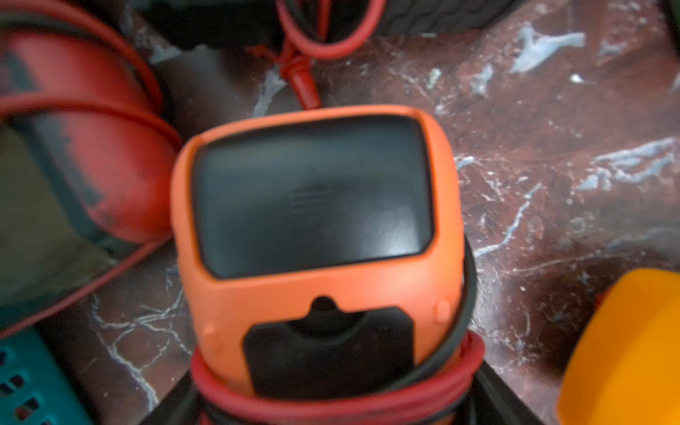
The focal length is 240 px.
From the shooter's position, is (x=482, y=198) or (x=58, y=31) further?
(x=482, y=198)

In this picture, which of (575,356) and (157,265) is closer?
(575,356)

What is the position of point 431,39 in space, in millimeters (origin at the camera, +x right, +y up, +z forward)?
(34, 59, 88)

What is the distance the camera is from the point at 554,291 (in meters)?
0.099

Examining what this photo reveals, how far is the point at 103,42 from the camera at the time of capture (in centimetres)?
6.4

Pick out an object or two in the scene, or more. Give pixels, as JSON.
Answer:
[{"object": "small orange multimeter", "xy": [313, 191]}]

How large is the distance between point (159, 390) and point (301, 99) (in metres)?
0.142

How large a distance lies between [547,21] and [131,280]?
7.58 inches

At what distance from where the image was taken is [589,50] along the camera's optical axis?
8.6cm

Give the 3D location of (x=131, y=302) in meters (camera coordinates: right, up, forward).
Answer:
(-0.095, -0.039, 0.108)

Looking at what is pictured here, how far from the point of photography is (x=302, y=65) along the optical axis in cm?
8.1

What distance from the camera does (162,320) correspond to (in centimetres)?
10.9

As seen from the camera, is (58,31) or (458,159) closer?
(58,31)

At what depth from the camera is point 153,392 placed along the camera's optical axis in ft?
0.376

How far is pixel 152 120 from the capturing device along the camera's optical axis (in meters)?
0.068

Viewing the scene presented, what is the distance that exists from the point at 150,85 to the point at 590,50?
15.1 centimetres

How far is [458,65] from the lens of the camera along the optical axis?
88 millimetres

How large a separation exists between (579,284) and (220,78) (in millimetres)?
164
